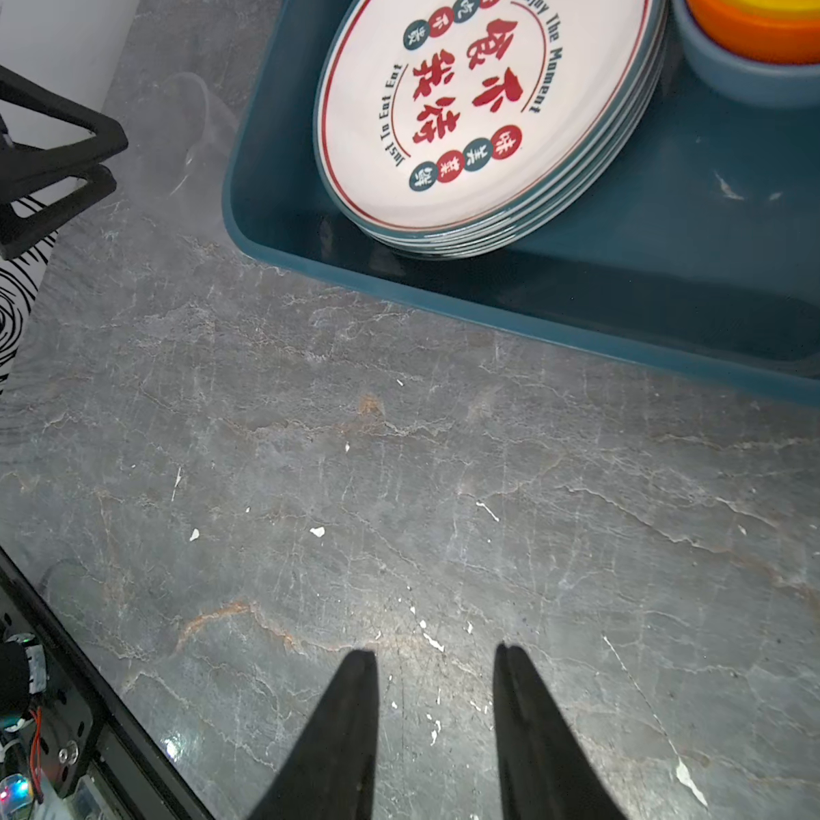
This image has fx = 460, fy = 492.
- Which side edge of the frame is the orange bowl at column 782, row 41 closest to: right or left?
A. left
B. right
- B. right
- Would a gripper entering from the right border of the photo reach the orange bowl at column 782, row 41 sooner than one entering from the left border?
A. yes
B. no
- A. yes
